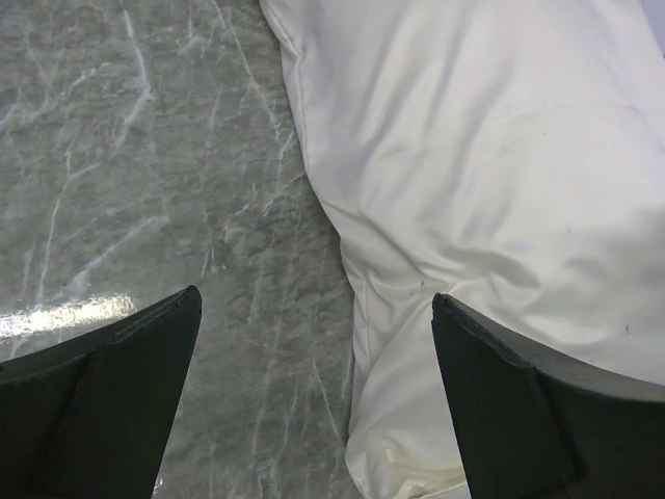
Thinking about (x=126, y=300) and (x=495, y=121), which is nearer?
(x=495, y=121)

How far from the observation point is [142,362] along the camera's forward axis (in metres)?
0.105

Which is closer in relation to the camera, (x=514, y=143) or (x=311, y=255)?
(x=514, y=143)

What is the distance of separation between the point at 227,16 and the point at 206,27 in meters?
0.031

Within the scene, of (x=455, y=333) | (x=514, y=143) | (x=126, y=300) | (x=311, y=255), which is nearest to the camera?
(x=455, y=333)

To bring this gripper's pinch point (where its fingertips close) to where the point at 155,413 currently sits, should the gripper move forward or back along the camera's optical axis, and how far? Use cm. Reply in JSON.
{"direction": "back", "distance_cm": 3.6}

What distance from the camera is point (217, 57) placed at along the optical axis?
1.445 feet

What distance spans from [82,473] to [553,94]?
35.5 cm

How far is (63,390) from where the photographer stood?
0.245ft

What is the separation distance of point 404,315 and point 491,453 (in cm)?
25.2

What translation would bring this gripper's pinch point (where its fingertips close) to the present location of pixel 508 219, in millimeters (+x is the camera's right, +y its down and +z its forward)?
(136, -41, 146)

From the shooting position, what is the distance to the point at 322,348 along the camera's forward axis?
0.408 metres

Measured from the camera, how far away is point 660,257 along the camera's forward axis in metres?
0.310

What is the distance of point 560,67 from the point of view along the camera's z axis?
1.020ft

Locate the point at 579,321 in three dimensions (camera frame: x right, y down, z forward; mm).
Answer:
(182, 51, 295)

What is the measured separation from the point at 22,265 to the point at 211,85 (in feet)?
0.811

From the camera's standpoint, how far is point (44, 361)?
0.269 ft

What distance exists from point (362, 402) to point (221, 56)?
386 mm

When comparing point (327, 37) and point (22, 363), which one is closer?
point (22, 363)

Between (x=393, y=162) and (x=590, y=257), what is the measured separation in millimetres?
163

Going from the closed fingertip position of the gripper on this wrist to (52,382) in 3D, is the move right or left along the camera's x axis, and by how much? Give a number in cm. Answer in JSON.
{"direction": "left", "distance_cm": 4.4}

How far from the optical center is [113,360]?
92 mm

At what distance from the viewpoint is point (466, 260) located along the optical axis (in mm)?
309

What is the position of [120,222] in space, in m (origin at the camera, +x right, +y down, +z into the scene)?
(-0.190, -0.026, 0.364)

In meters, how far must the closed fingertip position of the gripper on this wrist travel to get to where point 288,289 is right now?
0.263

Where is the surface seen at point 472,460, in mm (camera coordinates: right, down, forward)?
(37, 55, 107)

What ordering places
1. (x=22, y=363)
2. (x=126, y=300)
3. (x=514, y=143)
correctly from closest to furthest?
(x=22, y=363) → (x=514, y=143) → (x=126, y=300)
